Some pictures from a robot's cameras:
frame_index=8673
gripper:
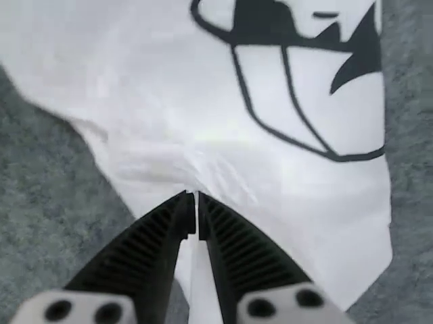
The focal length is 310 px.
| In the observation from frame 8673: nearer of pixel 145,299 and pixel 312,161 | pixel 145,299 |
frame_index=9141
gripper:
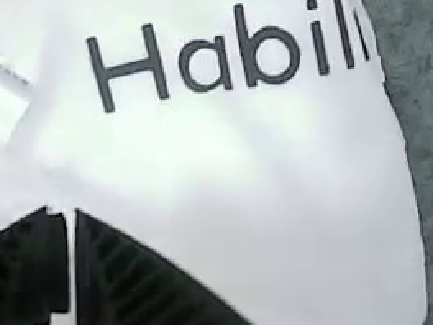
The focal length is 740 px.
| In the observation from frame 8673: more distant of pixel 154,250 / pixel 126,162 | pixel 126,162 |
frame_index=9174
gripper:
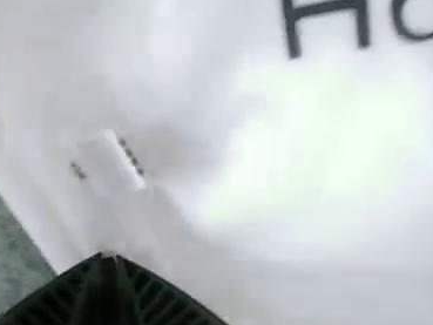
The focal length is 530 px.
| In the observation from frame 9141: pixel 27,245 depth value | 12.0 centimeters |
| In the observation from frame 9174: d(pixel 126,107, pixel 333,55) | 5.5 centimeters |
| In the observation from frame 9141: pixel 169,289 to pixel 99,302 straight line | 1.1 centimeters |
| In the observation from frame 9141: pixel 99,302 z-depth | 11.0 centimeters |
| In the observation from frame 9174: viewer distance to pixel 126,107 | 14.5 centimeters |
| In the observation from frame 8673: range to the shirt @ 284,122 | 14.0 centimeters |
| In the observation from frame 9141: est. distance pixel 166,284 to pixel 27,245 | 2.5 centimeters |
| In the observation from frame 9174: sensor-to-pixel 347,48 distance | 13.9 centimeters |
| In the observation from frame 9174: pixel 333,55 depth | 14.0 centimeters |
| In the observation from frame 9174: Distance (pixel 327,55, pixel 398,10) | 1.8 centimeters |
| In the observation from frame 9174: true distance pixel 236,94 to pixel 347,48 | 2.9 centimeters |
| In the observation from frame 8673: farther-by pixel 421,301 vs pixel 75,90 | 5.5 centimeters |
